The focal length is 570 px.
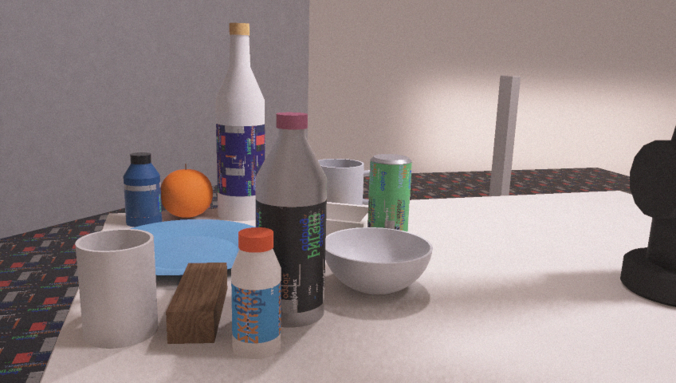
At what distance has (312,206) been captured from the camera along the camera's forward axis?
1.731ft

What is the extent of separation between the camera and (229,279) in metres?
0.660

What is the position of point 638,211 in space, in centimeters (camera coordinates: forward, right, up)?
(101.5, 53.9, -3.7)

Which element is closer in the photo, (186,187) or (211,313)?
(211,313)

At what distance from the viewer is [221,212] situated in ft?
2.956

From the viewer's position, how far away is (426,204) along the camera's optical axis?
1.024 meters

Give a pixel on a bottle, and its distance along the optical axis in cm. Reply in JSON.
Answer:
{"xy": [256, 295], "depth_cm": 47.6}

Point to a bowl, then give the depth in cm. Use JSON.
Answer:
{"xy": [377, 250], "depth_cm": 70.1}

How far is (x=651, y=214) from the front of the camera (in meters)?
0.633

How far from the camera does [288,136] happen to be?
527mm

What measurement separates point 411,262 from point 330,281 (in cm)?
11.6

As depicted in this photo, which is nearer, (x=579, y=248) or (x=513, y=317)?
(x=513, y=317)

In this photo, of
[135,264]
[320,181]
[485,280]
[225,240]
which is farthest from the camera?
[225,240]

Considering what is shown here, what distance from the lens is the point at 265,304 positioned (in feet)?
1.577

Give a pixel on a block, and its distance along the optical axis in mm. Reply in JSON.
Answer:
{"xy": [197, 304], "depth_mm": 521}

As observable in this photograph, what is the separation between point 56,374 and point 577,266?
23.98 inches

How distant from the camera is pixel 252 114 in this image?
2.821 ft

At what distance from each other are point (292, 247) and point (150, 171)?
0.399m

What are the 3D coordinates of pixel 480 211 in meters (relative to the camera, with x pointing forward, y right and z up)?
(0.986, 0.248, -0.035)

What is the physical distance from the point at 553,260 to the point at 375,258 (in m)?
0.249
